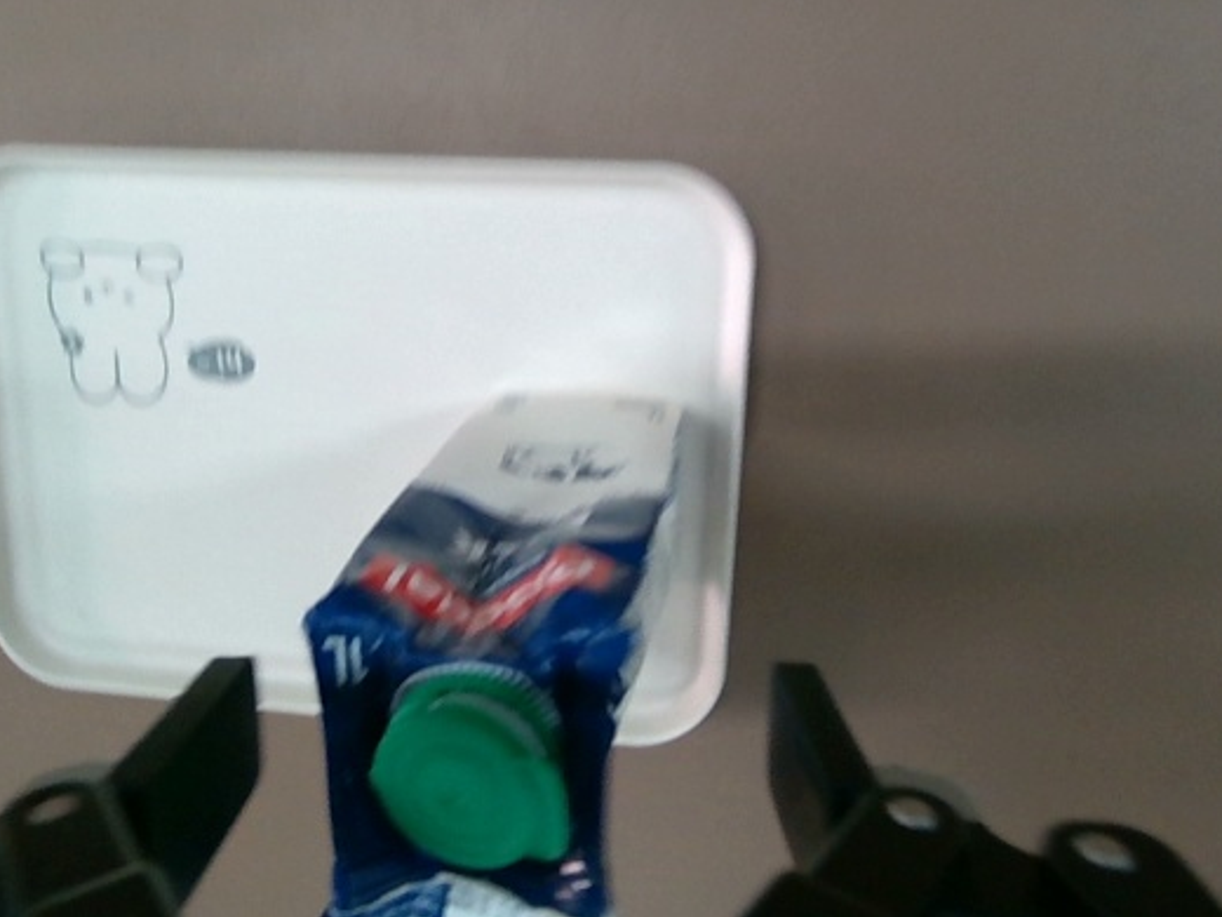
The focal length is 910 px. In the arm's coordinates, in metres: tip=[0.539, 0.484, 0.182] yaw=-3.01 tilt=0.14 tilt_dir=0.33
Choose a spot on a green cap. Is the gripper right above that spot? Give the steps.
Green cap: pixel (466, 777)
Where the gripper would land: (525, 686)
Gap right in the image ≈ -0.010 m
Gap up in the image ≈ -0.014 m
Image right, in the arm's axes = (cos(yaw), sin(yaw)) = (cos(-3.01), sin(-3.01)) = (-0.991, -0.131)
Image up, in the arm's axes = (-sin(yaw), cos(yaw)) = (0.131, -0.991)
Move = gap right × image right + gap up × image up = -0.010 × (-0.991, -0.131) + (-0.014) × (0.131, -0.991) = (0.008, 0.015) m
New position = tip + move = (0.539, 0.484) + (0.008, 0.015) = (0.547, 0.499) m
Length of the move = √(0.008² + 0.015²) = 0.017 m
Lined up (within 0.02 m)? 0.017 < 0.02, so yes
